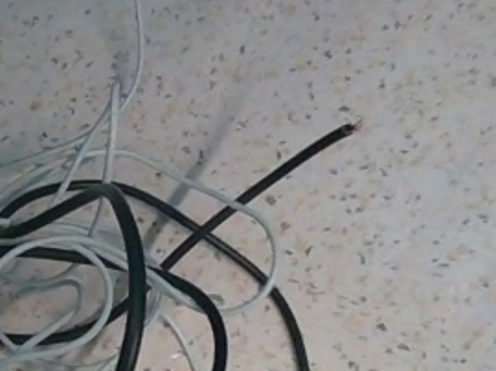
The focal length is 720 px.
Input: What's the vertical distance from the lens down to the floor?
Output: It's 21.5 centimeters up.
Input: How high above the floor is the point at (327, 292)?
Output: It's 0.0 centimeters up.
